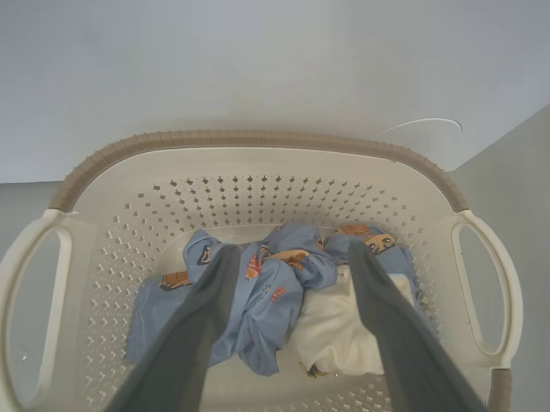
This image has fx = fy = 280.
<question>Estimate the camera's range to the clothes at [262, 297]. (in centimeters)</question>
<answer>20.8cm</answer>
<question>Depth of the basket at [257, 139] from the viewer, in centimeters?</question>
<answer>21.7cm</answer>
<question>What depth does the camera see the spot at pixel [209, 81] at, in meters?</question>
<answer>0.192m</answer>
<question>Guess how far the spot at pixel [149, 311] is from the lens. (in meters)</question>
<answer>0.249m</answer>
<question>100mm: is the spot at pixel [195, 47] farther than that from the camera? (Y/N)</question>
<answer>Y</answer>
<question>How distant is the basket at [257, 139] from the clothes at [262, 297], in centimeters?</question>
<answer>11.9cm</answer>
